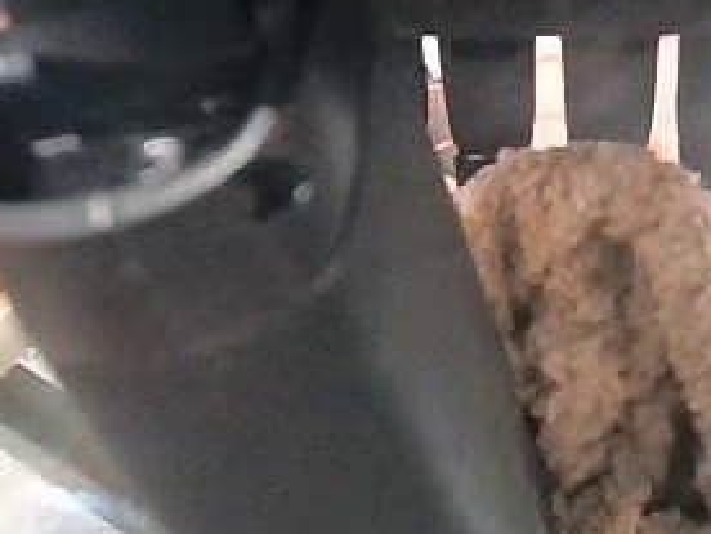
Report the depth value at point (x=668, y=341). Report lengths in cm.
About 7.9 cm.
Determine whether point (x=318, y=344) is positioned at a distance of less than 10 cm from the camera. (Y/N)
Y
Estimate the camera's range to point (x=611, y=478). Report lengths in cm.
It's 8.5 cm away.
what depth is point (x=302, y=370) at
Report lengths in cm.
Maybe 6.5 cm.
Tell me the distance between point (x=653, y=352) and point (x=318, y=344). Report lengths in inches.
They're about 1.5 in apart.
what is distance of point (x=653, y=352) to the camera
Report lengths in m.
The depth is 0.080 m.
